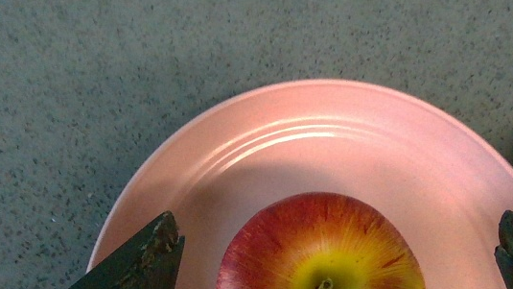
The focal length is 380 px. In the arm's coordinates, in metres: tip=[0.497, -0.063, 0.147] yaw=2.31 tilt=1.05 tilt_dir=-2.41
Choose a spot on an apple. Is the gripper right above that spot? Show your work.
Apple: pixel (321, 283)
Going straight down, the gripper lands at: (321, 241)
Error right in the image ≈ 0.001 m
Error up in the image ≈ -0.013 m
Image right, in the arm's axes = (cos(yaw), sin(yaw)) = (cos(2.31), sin(2.31)) = (-0.674, 0.739)
Image up, in the arm's axes = (-sin(yaw), cos(yaw)) = (-0.739, -0.674)
Move = error right · image right + error up · image up = 0.001 · (-0.674, 0.739) + (-0.013) · (-0.739, -0.674) = (0.009, 0.010) m
Goal = tip + move = (0.497, -0.063) + (0.009, 0.010) = (0.506, -0.053) m
Length of the move = √(0.009² + 0.010²) = 0.013 m
Lined up (within 0.02 m)? 0.013 < 0.02, so yes
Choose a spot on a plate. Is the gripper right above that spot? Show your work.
Plate: pixel (317, 140)
Going straight down, the gripper lands at: (321, 241)
Error right in the image ≈ 0.005 m
Error up in the image ≈ 0.069 m
Image right, in the arm's axes = (cos(yaw), sin(yaw)) = (cos(2.31), sin(2.31)) = (-0.674, 0.739)
Image up, in the arm's axes = (-sin(yaw), cos(yaw)) = (-0.739, -0.674)
Move = error right · image right + error up · image up = 0.005 · (-0.674, 0.739) + 0.069 · (-0.739, -0.674) = (-0.054, -0.043) m
Goal = tip + move = (0.497, -0.063) + (-0.054, -0.043) = (0.443, -0.106) m
Length of the move = √((-0.054)² + (-0.043)²) = 0.069 m
Lined up (within 0.02 m)? 0.069 ≥ 0.02, so no
